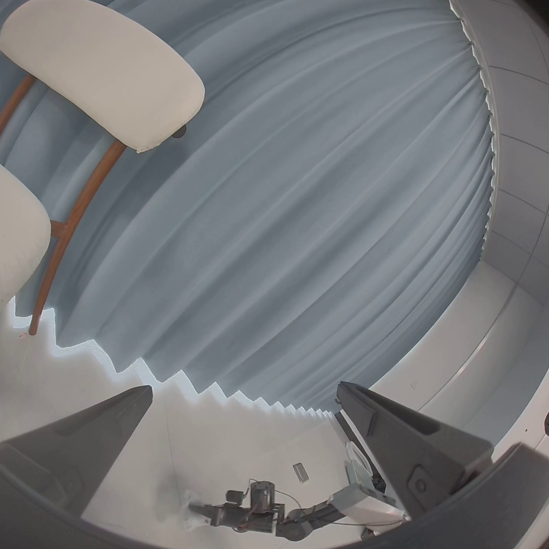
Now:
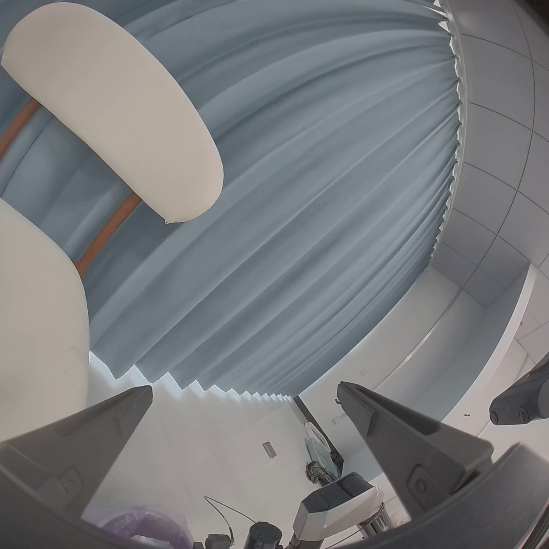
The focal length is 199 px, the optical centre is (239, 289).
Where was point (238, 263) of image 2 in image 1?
[250, 226]
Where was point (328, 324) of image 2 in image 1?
[374, 324]
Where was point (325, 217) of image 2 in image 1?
[358, 177]
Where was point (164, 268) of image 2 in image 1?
[167, 241]
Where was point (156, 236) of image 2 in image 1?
[146, 194]
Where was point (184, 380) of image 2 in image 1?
[201, 382]
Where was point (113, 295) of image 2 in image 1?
[102, 265]
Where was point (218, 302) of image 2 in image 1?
[234, 285]
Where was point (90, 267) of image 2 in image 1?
[89, 242]
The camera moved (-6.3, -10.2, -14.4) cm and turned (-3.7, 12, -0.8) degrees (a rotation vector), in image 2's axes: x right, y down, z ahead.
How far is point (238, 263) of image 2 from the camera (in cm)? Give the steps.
In image 1: (250, 226)
Lens distortion: small
With the camera's turn undone = (250, 226) rotated by (3.7, -12, 0.8) degrees = (209, 211)
Disparity in y = 211 - 263 = -52 px
Pixels from centre = 211 - 289 = -78 px
Depth = (focal length * move down - pixels from centre * move ahead) / disparity = (199 * (-10.2) - (-78) * (-14.4)) / (-52) = (-2029.8 - 1123.2) / (-52) = -3153 / (-52) = 60.6 cm
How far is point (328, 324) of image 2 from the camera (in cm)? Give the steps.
In image 1: (374, 324)
Lens distortion: too large to triangulate
Depth by eye ~ 135.8 cm
